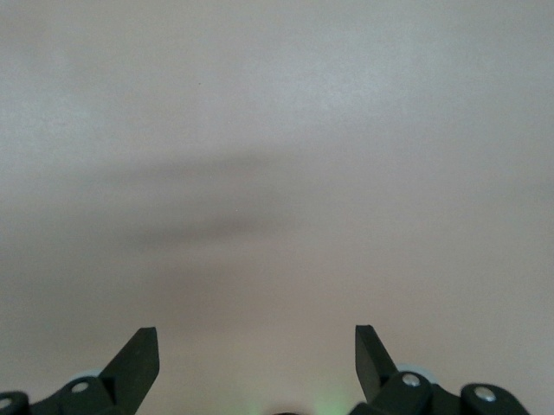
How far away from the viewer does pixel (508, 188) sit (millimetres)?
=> Maybe 576 mm.
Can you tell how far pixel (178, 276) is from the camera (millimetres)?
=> 624 mm, roughly.
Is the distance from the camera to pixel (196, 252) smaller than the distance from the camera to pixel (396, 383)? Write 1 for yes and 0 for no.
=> 0
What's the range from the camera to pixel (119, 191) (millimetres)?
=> I'd say 583 mm.
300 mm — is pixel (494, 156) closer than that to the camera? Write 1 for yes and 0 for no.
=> 0
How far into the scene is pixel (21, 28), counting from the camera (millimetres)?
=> 516 mm, roughly.
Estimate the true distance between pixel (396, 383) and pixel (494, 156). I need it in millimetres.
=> It comes to 582 mm.
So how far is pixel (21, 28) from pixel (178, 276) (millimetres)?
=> About 471 mm.
